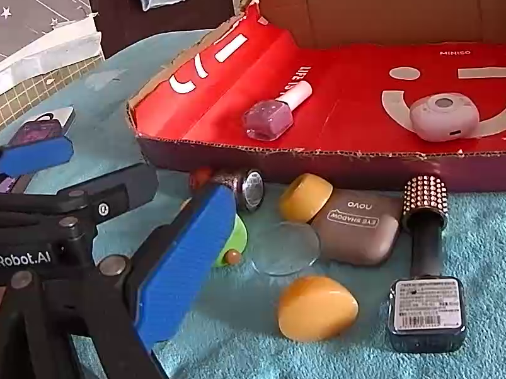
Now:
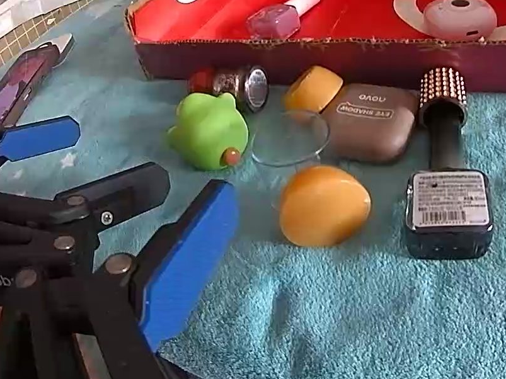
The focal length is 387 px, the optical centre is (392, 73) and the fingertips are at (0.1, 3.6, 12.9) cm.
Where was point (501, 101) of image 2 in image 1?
[481, 201]
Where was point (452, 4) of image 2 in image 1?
[436, 104]
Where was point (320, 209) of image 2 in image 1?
[313, 313]
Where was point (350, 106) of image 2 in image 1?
[339, 213]
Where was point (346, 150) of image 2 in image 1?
[336, 254]
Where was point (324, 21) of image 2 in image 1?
[315, 118]
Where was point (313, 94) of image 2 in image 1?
[305, 201]
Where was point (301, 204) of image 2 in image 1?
[296, 310]
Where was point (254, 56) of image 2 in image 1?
[250, 160]
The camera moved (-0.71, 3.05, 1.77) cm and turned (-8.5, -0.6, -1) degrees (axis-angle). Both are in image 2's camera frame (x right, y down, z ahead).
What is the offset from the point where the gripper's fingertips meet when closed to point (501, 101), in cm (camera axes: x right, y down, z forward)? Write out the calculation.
Same point in image 1: (481, 201)
Lens distortion: too large to triangulate
Depth by eye: about 22.1 cm
Right of the camera: about 6.4 cm
Down from the camera: about 1.6 cm
Offset = (right, down, depth) - fingertips = (6.4, 1.6, 22.1) - (0.1, 3.6, 12.9) = (6.3, -2.0, 9.2) cm
Between the fingers? no
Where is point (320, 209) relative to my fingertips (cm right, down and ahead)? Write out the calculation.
Same point in image 1: (313, 313)
Lens distortion: too large to triangulate
Depth by eye: about 13.8 cm
Right of the camera: about -2.7 cm
Down from the camera: about 5.1 cm
Offset = (right, down, depth) - fingertips = (-2.7, 5.1, 13.8) - (0.1, 3.6, 12.9) = (-2.8, 1.5, 0.9) cm
Between the fingers? maybe
